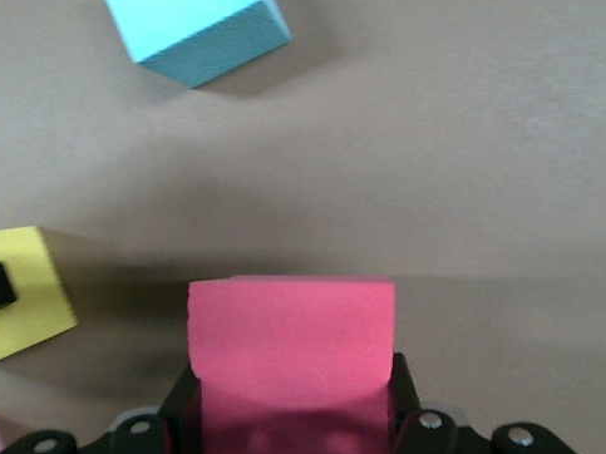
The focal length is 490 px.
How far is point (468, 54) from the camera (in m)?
0.237
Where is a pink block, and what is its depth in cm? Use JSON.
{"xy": [290, 350], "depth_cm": 13.5}
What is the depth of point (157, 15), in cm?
19.5
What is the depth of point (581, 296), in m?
0.233
